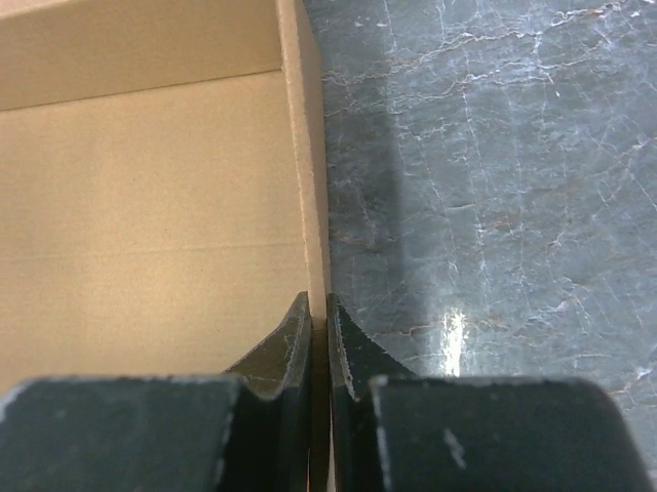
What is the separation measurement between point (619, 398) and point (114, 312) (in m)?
0.222

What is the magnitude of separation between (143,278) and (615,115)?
8.60 inches

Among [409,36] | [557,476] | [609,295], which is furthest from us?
[409,36]

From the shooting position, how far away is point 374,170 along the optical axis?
0.179 m

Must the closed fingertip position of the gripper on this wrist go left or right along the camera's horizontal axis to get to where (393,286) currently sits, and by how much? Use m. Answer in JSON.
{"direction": "right", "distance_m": 0.031}

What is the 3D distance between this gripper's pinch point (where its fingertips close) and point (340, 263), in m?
0.033

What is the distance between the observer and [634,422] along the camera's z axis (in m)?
0.154

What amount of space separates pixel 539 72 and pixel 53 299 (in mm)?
250

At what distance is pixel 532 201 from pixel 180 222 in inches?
6.14

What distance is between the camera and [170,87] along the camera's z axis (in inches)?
7.52

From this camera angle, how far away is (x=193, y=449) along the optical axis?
0.030m

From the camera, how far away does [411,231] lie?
0.572 ft

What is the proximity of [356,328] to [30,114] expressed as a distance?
8.29 inches

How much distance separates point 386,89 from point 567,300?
11.8cm

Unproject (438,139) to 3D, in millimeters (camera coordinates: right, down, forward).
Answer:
(49, -47, 175)

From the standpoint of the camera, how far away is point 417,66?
0.586ft

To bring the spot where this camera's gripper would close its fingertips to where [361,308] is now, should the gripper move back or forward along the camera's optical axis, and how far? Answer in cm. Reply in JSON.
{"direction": "forward", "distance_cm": 2.7}

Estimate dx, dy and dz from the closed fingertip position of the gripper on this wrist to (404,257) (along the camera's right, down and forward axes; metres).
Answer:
(0.036, -0.016, 0.025)

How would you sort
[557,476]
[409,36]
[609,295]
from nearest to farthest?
[557,476]
[609,295]
[409,36]

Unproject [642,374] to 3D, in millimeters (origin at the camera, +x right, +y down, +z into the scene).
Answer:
(123, 50, 155)

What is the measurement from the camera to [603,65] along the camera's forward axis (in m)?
0.165

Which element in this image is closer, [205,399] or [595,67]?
[205,399]

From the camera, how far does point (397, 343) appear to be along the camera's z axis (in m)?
0.172

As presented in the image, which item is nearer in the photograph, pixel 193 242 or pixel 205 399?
pixel 205 399

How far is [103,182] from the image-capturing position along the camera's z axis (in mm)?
196

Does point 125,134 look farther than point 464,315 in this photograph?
Yes

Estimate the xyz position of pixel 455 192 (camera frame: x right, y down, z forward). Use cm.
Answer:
(5.5, -2.4, 17.2)
